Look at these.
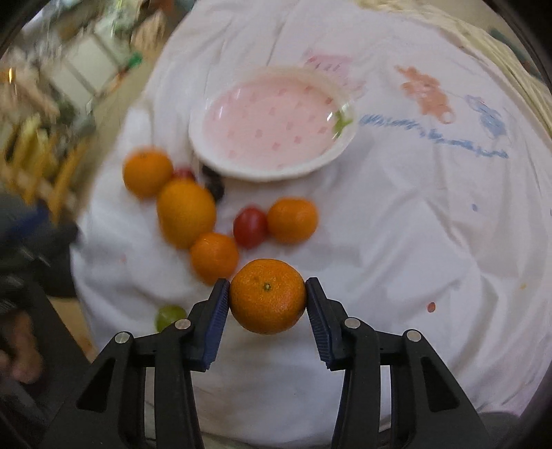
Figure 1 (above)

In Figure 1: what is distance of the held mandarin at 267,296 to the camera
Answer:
10.4 cm
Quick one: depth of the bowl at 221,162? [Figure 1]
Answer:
20.4 cm
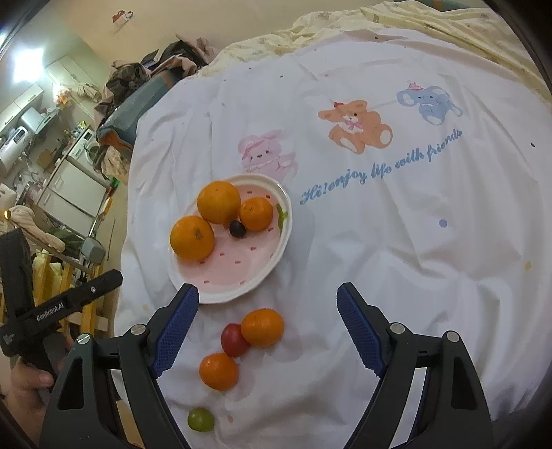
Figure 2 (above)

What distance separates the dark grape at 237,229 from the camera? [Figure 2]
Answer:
28.2 cm
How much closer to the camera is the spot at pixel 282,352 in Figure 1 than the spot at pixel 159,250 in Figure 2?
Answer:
17.8 cm
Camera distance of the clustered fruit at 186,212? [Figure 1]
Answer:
17.2 cm
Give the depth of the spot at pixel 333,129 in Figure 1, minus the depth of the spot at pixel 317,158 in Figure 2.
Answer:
-6.5 cm
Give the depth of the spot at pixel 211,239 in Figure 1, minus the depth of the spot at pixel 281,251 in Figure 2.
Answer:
-5.2 cm
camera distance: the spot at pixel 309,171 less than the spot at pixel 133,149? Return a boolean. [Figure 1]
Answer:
true
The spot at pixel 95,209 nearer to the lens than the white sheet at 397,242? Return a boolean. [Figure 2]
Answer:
false
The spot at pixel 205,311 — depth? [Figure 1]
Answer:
8.5 cm
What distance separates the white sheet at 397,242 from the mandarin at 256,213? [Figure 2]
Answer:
16.9 cm
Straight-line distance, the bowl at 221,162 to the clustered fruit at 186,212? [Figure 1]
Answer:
6.5 cm
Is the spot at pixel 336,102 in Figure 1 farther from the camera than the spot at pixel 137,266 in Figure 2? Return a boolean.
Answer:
false
